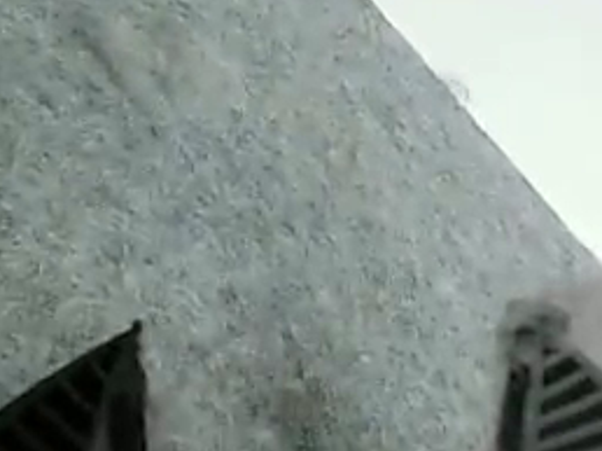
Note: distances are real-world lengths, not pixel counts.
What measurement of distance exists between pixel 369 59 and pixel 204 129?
0.409 ft

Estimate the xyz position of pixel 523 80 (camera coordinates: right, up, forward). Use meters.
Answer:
(0.093, 0.061, 0.452)

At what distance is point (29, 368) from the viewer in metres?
0.220

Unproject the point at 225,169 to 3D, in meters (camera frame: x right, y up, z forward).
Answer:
(-0.022, 0.017, 0.310)

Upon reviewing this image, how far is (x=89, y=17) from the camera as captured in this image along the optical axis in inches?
11.72

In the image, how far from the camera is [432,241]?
383 mm

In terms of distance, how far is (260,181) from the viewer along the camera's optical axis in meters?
0.320

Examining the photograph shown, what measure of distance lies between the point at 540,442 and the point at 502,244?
12.54 inches

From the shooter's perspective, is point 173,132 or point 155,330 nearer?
point 155,330

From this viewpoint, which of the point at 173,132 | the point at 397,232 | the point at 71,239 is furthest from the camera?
the point at 397,232

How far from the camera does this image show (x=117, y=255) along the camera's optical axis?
257mm

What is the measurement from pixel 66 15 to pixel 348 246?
0.115 metres

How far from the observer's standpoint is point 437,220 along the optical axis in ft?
1.290

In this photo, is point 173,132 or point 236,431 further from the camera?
point 173,132

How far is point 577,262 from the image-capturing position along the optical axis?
1.531 feet

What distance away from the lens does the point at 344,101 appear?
38.7 centimetres

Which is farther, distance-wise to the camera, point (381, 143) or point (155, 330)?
point (381, 143)

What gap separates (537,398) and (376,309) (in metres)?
0.217

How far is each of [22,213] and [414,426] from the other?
0.139 m

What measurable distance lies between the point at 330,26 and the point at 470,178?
0.084m

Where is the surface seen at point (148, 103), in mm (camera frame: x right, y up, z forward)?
(-44, 35, 298)

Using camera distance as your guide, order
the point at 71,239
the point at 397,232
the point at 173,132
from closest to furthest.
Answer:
1. the point at 71,239
2. the point at 173,132
3. the point at 397,232

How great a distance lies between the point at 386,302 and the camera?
0.339 metres
